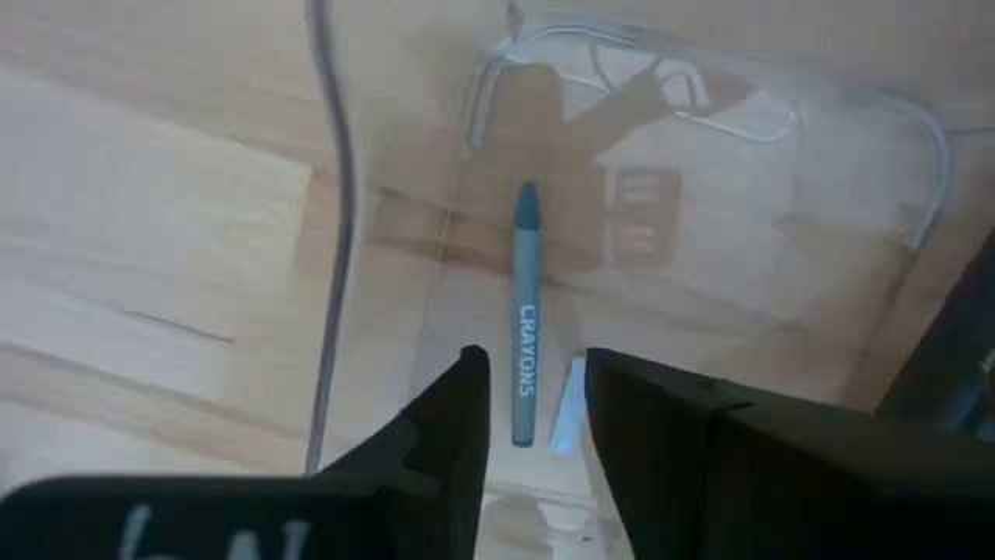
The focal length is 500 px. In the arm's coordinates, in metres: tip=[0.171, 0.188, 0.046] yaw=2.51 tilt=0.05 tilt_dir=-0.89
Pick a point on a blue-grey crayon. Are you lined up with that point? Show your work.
Blue-grey crayon: at (527, 318)
Spot straight below the gripper: (542, 280)
Offset right in the image ≈ -0.005 m
Offset up in the image ≈ -0.012 m
Image right, in the arm's axes = (cos(yaw), sin(yaw)) = (cos(2.51), sin(2.51)) = (-0.807, 0.590)
Image up, in the arm's axes = (-sin(yaw), cos(yaw)) = (-0.590, -0.807)
Move = offset right * image right + offset up * image up = -0.005 * (-0.807, 0.590) + (-0.012) * (-0.590, -0.807) = (0.011, 0.007) m
Goal = tip + move = (0.171, 0.188) + (0.011, 0.007) = (0.182, 0.195) m
Distance to move = sqrt(0.011^2 + 0.007^2) = 0.013 m
Lined up (within 0.02 m)? 0.013 < 0.02, so yes
